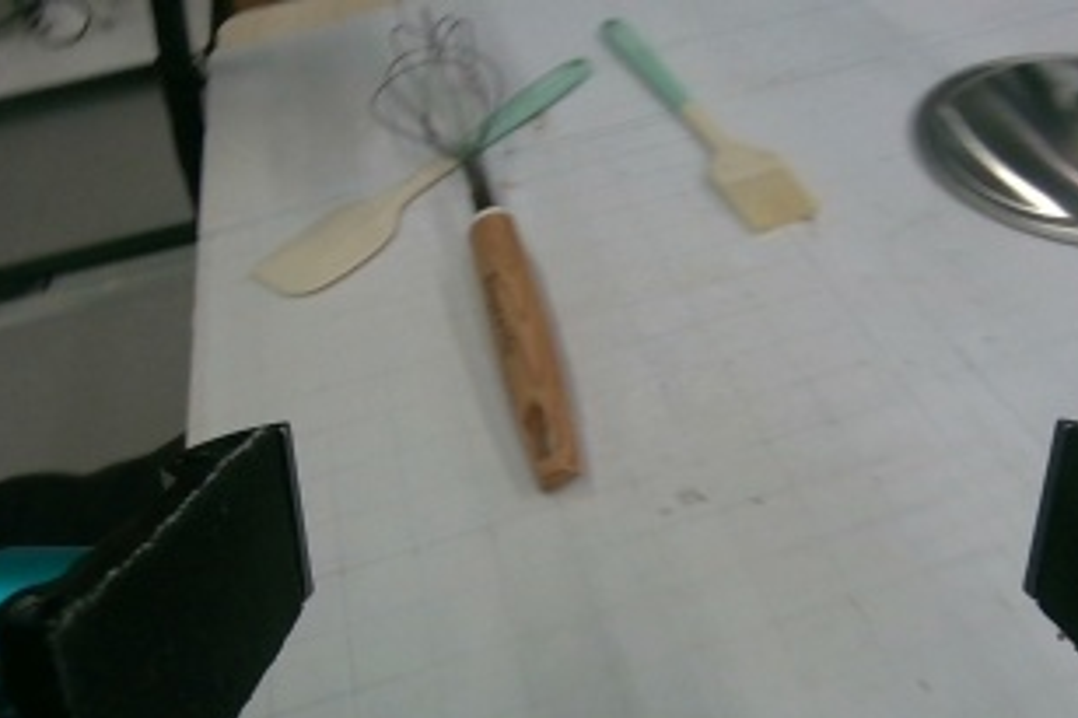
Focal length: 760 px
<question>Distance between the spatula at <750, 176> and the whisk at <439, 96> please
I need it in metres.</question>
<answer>0.185 m</answer>
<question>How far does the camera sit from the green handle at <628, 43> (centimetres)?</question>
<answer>41.7 cm</answer>
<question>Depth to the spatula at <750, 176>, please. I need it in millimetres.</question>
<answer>330 mm</answer>
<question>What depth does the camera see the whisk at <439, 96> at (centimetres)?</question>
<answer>41.1 cm</answer>
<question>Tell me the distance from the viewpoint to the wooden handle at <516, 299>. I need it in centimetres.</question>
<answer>27.1 cm</answer>
